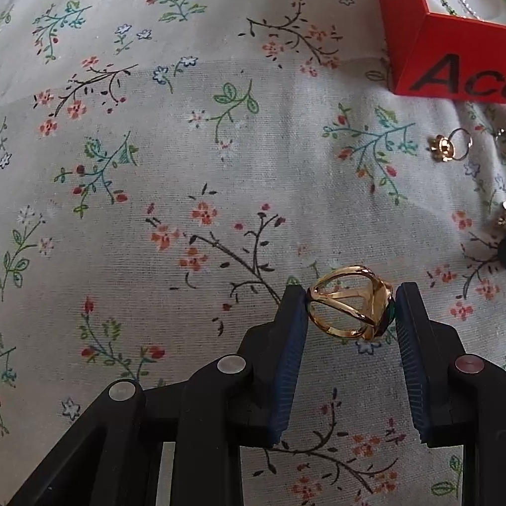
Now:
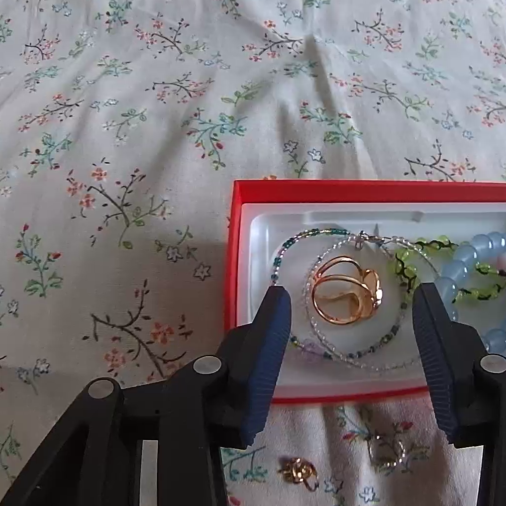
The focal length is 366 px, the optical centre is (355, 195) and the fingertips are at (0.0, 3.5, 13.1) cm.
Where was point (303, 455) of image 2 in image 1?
[445, 136]
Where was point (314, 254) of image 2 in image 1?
out of view
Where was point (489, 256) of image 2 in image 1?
out of view
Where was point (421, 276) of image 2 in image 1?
out of view
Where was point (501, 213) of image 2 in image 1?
out of view
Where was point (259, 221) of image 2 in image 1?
out of view
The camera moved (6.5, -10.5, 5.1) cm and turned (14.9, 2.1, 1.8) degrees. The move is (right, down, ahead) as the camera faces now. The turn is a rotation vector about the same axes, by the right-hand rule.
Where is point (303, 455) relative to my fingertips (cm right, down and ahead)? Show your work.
Same point in image 1: (445, 136)
Lens distortion: too large to triangulate
Estimated depth ≈ 13.8 cm
Right of the camera ≈ -2.5 cm
Down from the camera ≈ 12.2 cm
From the fingertips = (right, down, depth) − fingertips = (-2.5, 12.2, 13.8) − (0.0, 3.5, 13.1) = (-2.5, 8.7, 0.7) cm
Would closing now pinch that exact spot? no
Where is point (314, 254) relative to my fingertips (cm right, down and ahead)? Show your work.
Same point in image 1: out of view, so can't triangulate
Estimated depth ≈ 15.6 cm
Right of the camera = (x − centre x) × depth / focal length = (314 − 355) × 15.6 / 366 = -1.7 cm
Down from the camera = (y − centre y) × depth / focal length = (254 − 195) × 15.6 / 366 = 2.5 cm
From the fingertips = (right, down, depth) − fingertips = (-1.7, 2.5, 15.6) − (0.0, 3.5, 13.1) = (-1.7, -1.0, 2.5) cm
Would closing now pinch that exact spot? no
